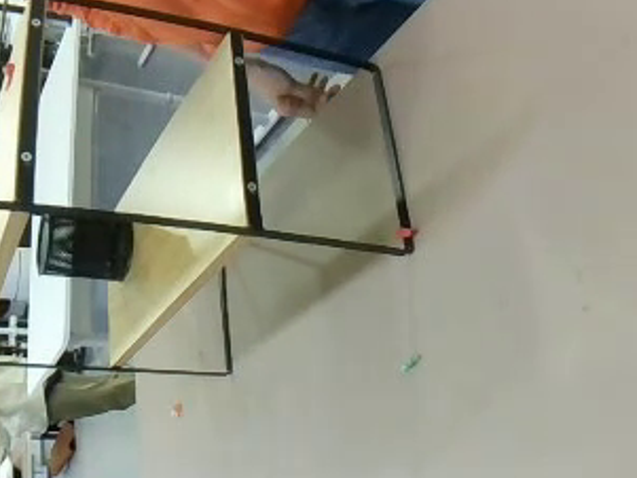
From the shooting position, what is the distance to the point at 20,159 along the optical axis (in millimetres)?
511

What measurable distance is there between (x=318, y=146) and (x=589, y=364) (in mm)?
439

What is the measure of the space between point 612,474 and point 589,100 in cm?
25.6

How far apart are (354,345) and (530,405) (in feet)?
0.79

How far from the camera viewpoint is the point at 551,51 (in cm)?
54.4

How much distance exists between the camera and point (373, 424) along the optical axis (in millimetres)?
687

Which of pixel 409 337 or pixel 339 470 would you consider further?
pixel 339 470

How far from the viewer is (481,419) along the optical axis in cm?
56.4

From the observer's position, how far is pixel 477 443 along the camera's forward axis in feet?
1.85

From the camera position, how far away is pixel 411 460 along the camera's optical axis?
24.73 inches

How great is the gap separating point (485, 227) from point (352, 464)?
10.71 inches

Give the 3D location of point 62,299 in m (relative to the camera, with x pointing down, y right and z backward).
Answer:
(0.167, -0.751, -2.134)

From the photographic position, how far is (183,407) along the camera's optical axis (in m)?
1.10

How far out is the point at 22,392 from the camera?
2350 millimetres

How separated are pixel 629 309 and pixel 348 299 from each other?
1.114 feet

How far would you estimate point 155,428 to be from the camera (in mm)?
1196

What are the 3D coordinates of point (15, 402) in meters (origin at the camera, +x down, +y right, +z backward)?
(0.530, -1.005, -2.334)

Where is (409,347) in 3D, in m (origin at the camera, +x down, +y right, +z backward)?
(0.094, 0.080, -0.653)

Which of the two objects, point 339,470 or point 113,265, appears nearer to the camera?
point 339,470

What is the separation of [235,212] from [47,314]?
1756 millimetres

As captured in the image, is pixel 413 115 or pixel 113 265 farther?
pixel 113 265

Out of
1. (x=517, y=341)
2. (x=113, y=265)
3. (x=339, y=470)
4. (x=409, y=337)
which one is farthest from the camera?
(x=113, y=265)

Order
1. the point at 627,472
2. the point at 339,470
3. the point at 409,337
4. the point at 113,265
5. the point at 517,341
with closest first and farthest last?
1. the point at 627,472
2. the point at 517,341
3. the point at 409,337
4. the point at 339,470
5. the point at 113,265
